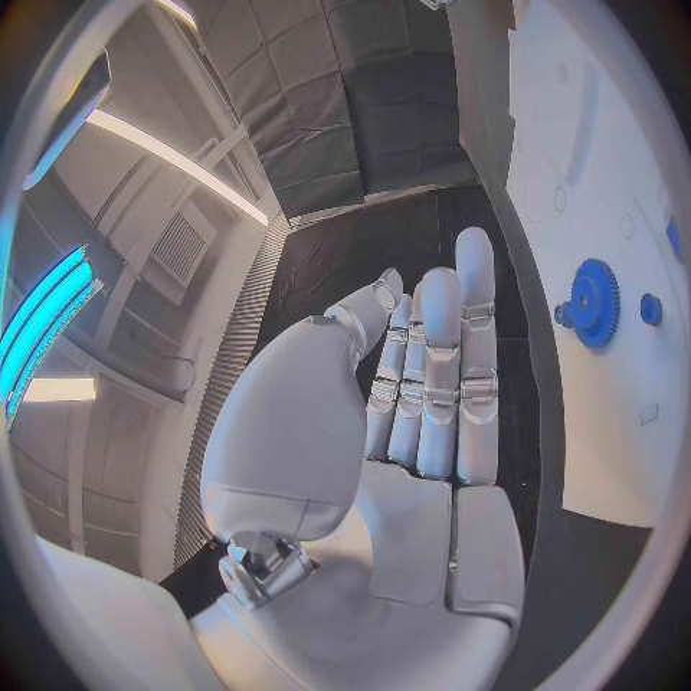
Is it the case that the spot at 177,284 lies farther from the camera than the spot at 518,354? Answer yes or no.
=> yes
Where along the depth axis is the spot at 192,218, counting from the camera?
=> roughly 1328 millimeters
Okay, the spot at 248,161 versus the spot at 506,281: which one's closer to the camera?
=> the spot at 506,281
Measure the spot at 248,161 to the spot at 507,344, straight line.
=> roughly 2648 millimeters
